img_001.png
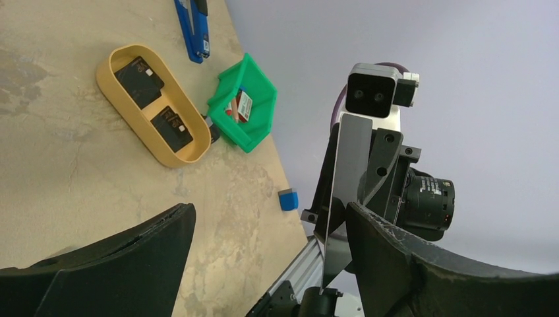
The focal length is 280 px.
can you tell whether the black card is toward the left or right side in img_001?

Left

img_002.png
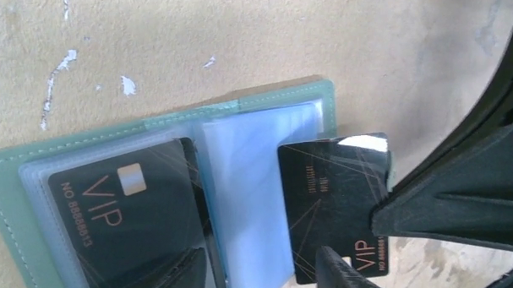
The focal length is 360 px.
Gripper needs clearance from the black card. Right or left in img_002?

Left

